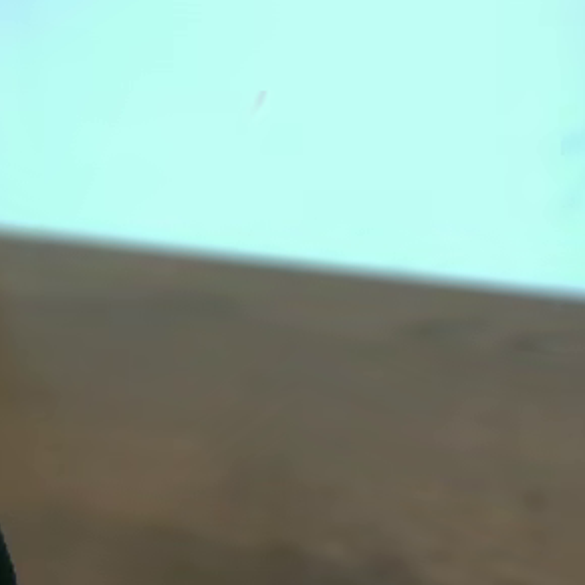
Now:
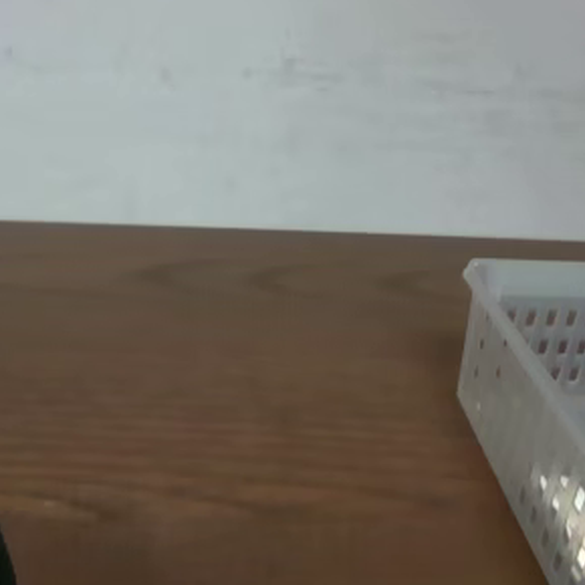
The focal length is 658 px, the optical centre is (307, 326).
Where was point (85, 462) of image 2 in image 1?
[364, 512]
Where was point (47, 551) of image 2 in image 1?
out of view
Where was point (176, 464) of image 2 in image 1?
[439, 528]
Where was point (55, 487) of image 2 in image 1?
[340, 530]
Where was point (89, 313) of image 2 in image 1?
[366, 365]
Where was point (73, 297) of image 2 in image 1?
[352, 347]
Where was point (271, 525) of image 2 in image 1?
out of view
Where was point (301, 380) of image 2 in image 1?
[556, 460]
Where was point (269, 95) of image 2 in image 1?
[548, 167]
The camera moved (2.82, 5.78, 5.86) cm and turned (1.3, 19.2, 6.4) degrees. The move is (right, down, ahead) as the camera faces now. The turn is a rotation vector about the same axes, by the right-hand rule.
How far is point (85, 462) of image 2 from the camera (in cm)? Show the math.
In image 1: (364, 512)
Lens distortion: small
Without the rotation = (364, 512) rotated by (-1.3, -19.2, -6.4) degrees = (162, 538)
Disparity in x = 162 − 85 = 77 px
Pixels from centre = 162 − 307 = -145 px
Depth = (focal length × move right − pixels from centre × move ahead) / disparity = (658 × 2.82 − (-145) × 5.86) / 77 = (1855.56 − (-849.7)) / 77 = 2705.26 / 77 = 35.1 cm
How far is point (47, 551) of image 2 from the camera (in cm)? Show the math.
In image 1: out of view, so can't triangulate
Depth ≈ 29.4 cm
